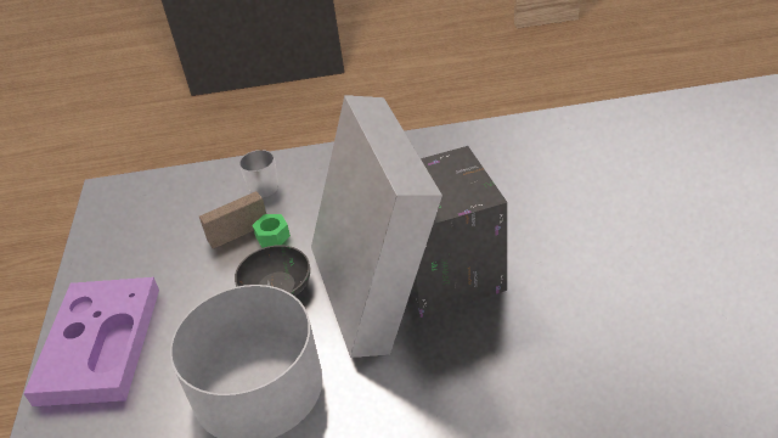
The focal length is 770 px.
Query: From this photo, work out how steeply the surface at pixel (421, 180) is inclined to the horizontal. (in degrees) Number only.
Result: 20
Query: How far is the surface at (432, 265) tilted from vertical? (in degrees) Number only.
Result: 0
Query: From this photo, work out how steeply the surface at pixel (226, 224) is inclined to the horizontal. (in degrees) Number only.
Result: 90
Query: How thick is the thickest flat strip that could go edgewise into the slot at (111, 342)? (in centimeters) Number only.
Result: 3.8
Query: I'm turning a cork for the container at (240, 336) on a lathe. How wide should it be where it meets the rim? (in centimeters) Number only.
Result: 13.1
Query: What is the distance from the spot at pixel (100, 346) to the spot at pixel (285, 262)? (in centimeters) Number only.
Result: 22.2
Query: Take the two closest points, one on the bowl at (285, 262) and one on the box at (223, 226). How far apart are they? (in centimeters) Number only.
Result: 6.3
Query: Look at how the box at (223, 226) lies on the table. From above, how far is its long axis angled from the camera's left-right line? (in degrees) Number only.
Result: 31
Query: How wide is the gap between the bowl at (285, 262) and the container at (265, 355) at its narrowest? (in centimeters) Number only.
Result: 2.7
